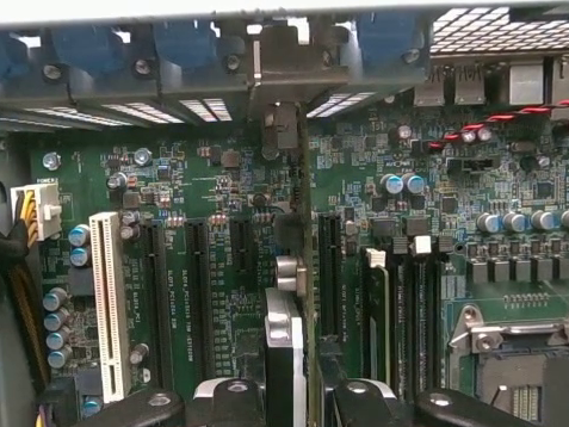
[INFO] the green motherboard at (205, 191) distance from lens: 0.216 m
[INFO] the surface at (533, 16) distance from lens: 0.087 m
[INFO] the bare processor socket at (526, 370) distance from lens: 0.236 m
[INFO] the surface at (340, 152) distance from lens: 0.218 m
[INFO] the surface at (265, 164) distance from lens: 0.216 m
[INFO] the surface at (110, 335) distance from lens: 0.208 m
